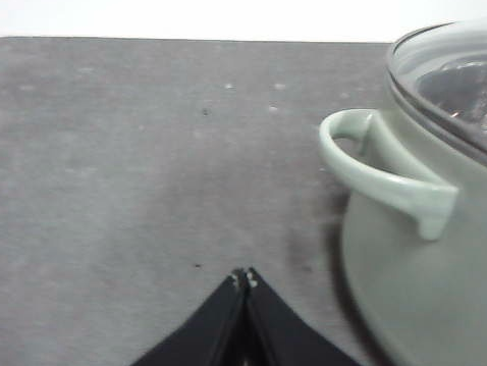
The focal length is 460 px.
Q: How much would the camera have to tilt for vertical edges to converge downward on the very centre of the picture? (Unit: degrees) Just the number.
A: 57
